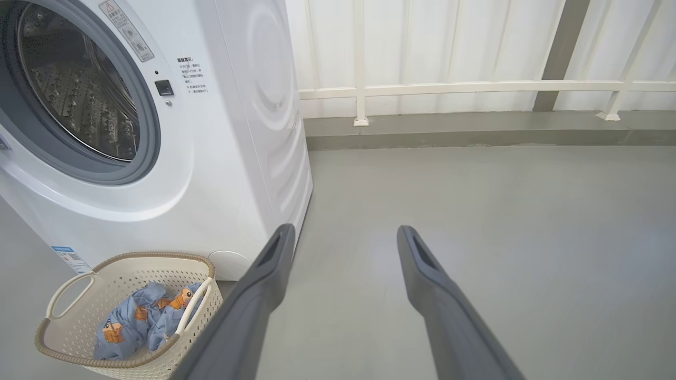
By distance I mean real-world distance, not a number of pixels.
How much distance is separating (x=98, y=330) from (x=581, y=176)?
137.3cm

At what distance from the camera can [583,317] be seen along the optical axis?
1.634 ft

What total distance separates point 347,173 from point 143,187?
2.201 feet

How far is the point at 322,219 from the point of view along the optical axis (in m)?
0.809

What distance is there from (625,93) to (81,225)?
1.735 meters

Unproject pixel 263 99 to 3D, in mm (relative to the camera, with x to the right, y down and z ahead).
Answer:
(-141, -170, 499)

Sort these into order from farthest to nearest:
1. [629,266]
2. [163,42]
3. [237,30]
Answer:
[629,266]
[237,30]
[163,42]

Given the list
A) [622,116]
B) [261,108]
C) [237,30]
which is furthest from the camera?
[622,116]

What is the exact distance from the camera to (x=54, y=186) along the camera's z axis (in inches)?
20.04

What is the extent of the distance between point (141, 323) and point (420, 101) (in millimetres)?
1303

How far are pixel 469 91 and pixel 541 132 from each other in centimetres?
33.7

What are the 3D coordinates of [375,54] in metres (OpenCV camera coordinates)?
(0.157, -0.562, 1.100)

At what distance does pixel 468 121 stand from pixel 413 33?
0.449 m

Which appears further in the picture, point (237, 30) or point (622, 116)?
point (622, 116)

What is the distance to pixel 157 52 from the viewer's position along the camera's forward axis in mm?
352

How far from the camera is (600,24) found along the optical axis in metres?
0.854

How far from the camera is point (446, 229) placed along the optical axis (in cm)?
73.0

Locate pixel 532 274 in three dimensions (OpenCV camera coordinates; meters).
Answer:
(0.439, 0.194, 0.589)

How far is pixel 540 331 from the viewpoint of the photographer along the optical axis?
487 mm

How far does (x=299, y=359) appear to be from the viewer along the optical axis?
0.482 m

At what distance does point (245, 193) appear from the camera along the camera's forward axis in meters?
0.462

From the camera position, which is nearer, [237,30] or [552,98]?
[237,30]

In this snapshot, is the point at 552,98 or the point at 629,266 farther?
the point at 552,98
